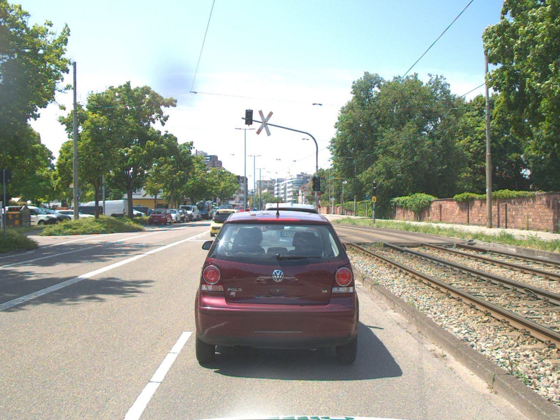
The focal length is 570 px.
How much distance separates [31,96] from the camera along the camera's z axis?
2147 cm

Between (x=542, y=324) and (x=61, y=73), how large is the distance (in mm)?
20947

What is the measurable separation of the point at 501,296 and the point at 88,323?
23.2 feet

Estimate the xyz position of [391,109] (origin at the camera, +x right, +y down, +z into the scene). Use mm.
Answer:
(13740, -11829, 69479)

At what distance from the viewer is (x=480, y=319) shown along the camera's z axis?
26.9ft

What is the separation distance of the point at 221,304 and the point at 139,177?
46.8 meters

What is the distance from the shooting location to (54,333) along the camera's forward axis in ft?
22.2

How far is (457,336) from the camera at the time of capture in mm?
6704

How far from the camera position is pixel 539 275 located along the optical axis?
13.2 metres

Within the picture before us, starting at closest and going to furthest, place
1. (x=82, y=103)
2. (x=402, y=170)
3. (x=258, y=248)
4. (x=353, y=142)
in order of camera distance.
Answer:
(x=258, y=248) < (x=82, y=103) < (x=402, y=170) < (x=353, y=142)

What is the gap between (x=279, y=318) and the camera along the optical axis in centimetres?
512

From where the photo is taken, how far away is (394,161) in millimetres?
67526

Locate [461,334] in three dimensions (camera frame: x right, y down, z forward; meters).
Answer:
(2.22, 1.45, 6.91)

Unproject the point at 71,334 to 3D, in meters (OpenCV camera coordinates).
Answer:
(-2.46, 1.40, 6.68)

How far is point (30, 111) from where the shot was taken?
2292 cm

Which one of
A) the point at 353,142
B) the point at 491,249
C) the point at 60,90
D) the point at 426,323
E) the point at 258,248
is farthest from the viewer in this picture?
the point at 353,142

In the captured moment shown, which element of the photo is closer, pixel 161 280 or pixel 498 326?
pixel 498 326

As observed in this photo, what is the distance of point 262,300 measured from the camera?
5156 mm

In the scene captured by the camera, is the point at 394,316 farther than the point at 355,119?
No

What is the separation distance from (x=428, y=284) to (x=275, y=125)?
1930cm

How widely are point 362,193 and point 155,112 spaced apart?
3329cm

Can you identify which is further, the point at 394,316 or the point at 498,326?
the point at 394,316

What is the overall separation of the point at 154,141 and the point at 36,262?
32.5 meters
